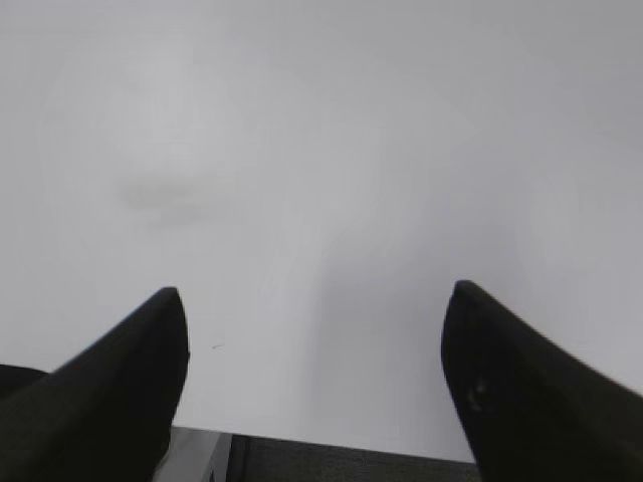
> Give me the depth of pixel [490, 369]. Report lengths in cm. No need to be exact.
9
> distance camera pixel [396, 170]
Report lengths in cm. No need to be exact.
28
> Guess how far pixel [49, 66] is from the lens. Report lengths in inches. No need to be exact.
11
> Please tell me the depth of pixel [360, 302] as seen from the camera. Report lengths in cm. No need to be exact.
29
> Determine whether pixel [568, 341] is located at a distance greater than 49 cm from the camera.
no
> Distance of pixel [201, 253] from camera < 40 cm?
yes
